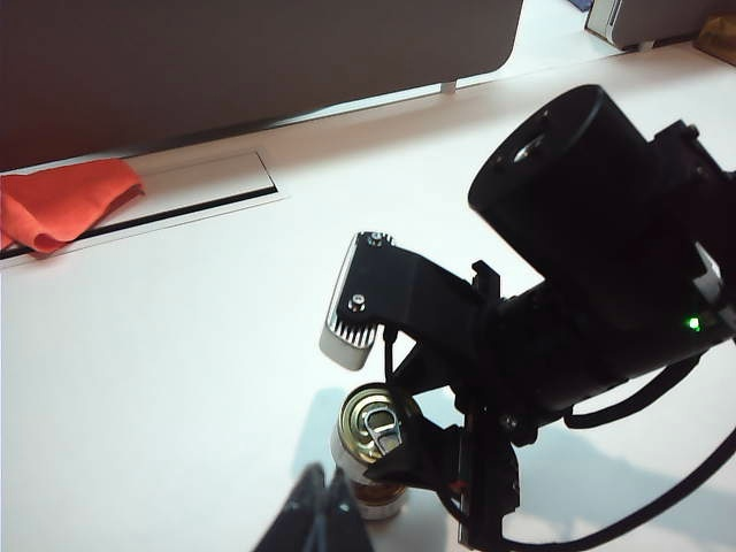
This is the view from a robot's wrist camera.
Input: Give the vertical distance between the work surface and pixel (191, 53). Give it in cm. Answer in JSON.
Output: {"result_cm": 12.7}
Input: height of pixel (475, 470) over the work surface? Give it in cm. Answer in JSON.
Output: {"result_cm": 15.5}
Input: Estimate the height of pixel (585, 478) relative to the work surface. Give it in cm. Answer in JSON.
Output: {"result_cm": 0.0}
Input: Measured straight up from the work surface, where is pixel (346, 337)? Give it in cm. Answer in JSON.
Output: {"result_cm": 20.2}
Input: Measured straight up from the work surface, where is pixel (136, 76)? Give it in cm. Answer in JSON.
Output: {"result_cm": 11.0}
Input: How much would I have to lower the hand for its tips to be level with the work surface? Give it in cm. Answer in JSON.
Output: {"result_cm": 29.5}
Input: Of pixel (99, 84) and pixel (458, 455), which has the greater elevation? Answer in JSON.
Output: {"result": "pixel (458, 455)"}
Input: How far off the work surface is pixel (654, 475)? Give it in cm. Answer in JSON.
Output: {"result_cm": 0.0}
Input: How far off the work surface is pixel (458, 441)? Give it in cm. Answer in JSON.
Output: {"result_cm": 14.9}
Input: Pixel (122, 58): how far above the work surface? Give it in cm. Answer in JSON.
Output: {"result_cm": 13.2}
